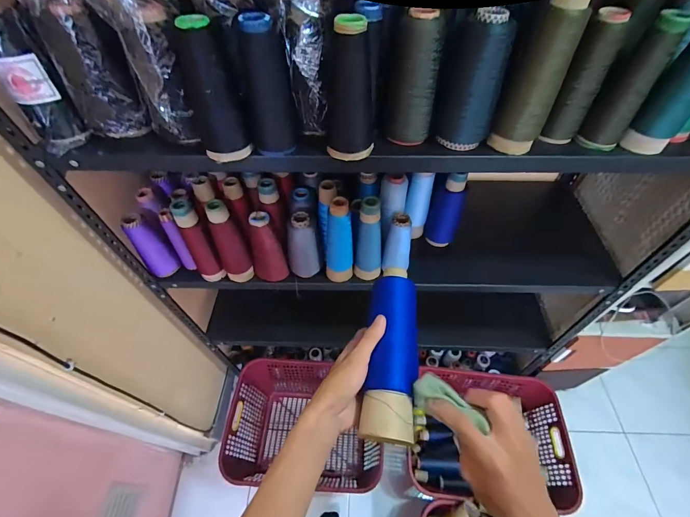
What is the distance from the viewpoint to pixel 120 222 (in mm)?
703

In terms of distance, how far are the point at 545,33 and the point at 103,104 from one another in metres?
0.600

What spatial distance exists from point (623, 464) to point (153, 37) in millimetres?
2002

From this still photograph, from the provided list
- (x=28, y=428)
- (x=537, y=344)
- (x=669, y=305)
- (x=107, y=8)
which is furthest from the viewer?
(x=537, y=344)

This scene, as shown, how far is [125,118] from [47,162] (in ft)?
0.493

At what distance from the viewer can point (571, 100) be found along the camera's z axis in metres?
0.472

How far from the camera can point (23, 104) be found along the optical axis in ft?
1.543

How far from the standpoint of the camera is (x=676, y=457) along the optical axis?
123.1 centimetres

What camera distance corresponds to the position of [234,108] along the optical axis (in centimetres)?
46.3

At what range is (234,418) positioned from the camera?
1182mm

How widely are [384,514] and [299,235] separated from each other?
1.175 meters

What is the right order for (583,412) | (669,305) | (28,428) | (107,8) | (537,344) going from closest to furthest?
(107,8), (28,428), (669,305), (537,344), (583,412)

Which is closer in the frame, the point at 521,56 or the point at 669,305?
the point at 521,56

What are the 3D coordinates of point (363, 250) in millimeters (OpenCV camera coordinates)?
(42, -18, 744)

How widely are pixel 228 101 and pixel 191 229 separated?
32.4cm

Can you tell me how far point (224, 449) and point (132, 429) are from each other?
1.106 feet

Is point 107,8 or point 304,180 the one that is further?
point 304,180

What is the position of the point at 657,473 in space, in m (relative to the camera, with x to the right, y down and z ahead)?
(1.193, 0.821, 1.223)

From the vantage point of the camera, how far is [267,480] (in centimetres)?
35.9

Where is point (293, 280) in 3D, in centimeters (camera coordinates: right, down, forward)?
(-12.9, 5.5, 81.4)

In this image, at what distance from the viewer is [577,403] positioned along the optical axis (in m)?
1.610

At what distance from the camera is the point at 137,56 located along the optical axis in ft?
1.398
